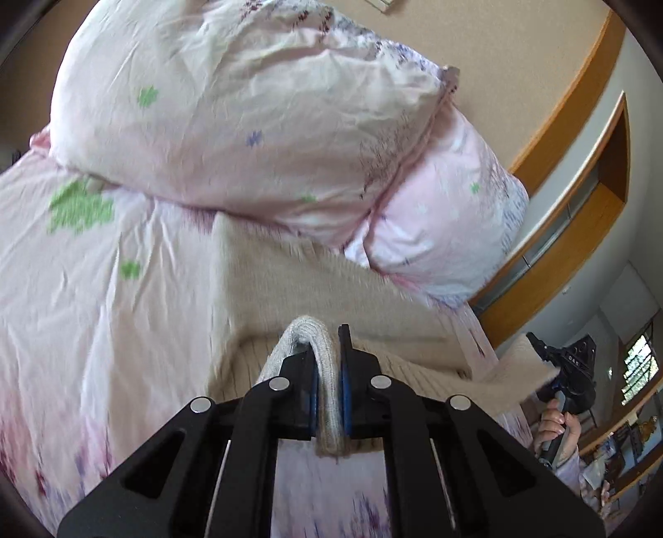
I want to know how far the beige knit garment seen at (290,282) is from the camera. Use inches. If something is missing from the image, reply 'none'.
12.1 inches
Where in the image do you see any pillows, and how far from the camera (in inches)? If something is missing from the image, reply 'none'.
(249,124), 9.2 inches
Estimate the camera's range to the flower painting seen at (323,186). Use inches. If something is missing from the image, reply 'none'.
none
